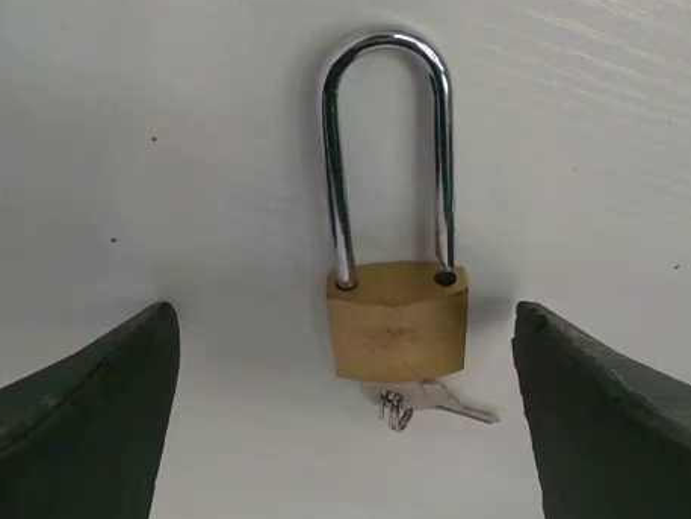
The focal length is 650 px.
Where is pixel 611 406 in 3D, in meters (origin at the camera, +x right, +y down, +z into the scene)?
(0.038, 0.021, 0.093)

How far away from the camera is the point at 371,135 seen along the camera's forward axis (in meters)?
0.123

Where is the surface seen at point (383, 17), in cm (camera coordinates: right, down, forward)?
(0.6, -4.1, 10.8)

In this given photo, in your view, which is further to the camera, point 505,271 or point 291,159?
point 505,271

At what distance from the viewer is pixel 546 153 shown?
127 mm

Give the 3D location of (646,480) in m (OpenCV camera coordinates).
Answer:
(0.038, 0.028, 0.082)

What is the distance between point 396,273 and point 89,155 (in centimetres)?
6.7

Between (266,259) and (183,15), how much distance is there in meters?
0.055

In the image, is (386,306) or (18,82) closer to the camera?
(18,82)

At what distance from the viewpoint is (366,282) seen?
0.141m

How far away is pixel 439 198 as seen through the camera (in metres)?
0.130

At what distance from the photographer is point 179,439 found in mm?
188

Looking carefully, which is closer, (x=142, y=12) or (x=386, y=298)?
(x=142, y=12)

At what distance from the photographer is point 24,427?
8.2 cm

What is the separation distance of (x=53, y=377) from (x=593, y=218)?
0.355 ft

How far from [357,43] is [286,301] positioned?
0.065 m

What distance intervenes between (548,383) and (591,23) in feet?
0.215

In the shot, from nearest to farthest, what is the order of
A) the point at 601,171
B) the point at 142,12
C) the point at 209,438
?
the point at 142,12
the point at 601,171
the point at 209,438

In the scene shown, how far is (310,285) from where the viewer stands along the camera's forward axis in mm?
149

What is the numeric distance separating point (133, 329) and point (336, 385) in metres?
0.066

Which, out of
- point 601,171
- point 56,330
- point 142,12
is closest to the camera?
point 142,12

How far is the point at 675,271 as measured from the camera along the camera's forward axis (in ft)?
0.492

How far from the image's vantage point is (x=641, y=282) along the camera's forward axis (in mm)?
151
